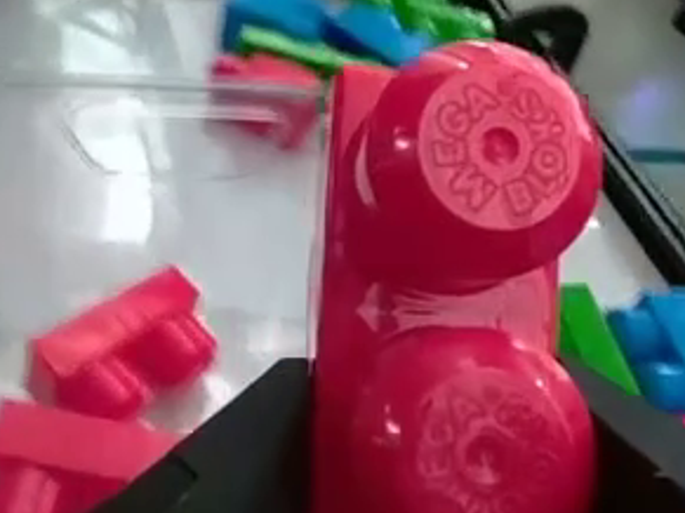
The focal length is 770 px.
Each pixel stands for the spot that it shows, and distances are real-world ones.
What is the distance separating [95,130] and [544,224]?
366mm

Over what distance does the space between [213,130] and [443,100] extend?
365 mm

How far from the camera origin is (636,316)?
36.1 centimetres

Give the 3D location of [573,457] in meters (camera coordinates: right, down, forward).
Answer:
(0.024, 0.021, 0.077)

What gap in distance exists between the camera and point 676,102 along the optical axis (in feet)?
8.871

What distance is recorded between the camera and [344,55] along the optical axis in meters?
0.478

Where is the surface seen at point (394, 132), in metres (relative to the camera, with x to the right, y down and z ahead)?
(0.006, -0.013, 0.082)

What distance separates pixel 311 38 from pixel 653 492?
437mm

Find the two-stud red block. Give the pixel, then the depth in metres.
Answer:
(455, 309), 0.092 metres

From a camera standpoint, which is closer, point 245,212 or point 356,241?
point 356,241

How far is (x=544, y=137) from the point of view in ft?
0.264

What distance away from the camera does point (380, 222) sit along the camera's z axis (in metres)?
0.086

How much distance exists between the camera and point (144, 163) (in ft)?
1.305

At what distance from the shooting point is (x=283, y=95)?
16.83 inches

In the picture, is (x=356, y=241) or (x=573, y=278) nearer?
(x=356, y=241)

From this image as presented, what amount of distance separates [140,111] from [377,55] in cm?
14.8

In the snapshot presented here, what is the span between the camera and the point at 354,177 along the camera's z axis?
3.55 inches

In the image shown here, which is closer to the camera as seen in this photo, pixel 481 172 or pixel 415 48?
pixel 481 172
